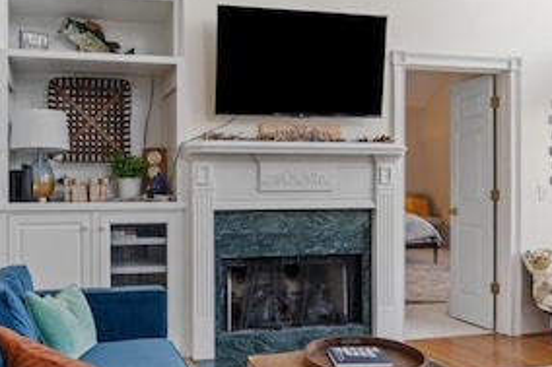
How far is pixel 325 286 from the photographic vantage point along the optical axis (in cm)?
445

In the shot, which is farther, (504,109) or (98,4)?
(504,109)

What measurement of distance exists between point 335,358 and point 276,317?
5.95 feet

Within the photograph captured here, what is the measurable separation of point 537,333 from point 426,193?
17.1 feet

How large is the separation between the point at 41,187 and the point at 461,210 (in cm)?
379

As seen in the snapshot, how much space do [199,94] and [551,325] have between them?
3527mm

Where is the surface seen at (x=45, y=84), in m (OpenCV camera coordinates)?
(-1.75, -0.75, 3.95)

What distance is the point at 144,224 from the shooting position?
3.82 m

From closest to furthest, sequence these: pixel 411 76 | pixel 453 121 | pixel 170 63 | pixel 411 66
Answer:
pixel 170 63, pixel 411 66, pixel 453 121, pixel 411 76

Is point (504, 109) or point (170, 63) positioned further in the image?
point (504, 109)

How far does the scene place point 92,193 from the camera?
3.75 m

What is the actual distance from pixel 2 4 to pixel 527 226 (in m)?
4.45

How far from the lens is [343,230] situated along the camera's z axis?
4.32 m

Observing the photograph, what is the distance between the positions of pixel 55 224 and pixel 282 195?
1.64 m

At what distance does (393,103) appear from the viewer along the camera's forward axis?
456 centimetres

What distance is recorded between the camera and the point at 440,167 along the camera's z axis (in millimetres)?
9797

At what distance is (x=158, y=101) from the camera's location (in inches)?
170

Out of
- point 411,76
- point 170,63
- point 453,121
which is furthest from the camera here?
point 411,76

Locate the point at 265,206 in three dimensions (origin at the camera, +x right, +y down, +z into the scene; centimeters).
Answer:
(-10, 17, 408)

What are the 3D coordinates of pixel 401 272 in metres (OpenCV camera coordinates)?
(0.93, 0.69, 4.48)

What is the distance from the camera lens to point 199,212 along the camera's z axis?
3.86 m

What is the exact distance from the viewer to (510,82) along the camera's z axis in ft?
16.4

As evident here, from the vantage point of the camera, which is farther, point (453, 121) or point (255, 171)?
point (453, 121)
